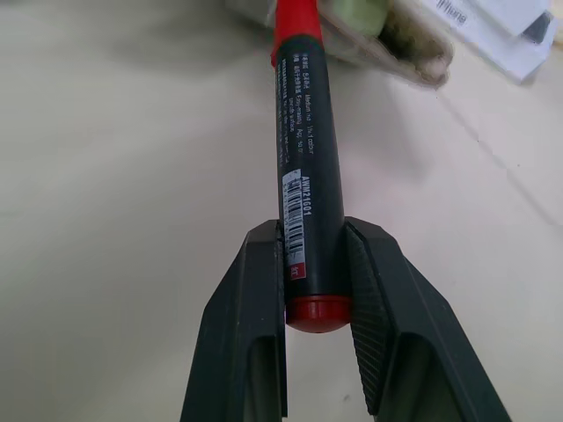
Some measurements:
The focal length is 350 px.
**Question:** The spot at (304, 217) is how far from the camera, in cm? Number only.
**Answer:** 8.6

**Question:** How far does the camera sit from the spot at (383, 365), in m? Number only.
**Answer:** 0.061

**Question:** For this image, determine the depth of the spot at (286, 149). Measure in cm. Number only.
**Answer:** 9.7

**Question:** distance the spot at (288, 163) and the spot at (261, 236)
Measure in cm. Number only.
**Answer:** 2.3

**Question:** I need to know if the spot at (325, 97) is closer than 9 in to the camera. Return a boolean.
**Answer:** True

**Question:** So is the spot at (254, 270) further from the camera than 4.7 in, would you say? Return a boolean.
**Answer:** False

